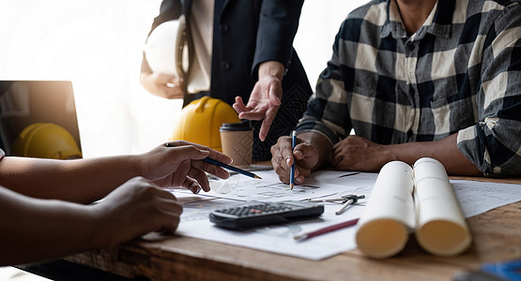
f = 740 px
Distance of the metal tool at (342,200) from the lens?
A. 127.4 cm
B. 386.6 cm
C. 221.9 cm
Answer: A
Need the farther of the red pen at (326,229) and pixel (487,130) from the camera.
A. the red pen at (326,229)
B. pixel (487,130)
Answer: B
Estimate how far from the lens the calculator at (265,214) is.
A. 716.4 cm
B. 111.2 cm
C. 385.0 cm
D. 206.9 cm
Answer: B
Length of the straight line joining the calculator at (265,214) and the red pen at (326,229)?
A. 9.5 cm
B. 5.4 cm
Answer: A
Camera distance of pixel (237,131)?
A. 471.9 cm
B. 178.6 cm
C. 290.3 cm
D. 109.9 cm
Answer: B
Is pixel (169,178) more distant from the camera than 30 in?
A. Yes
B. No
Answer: A
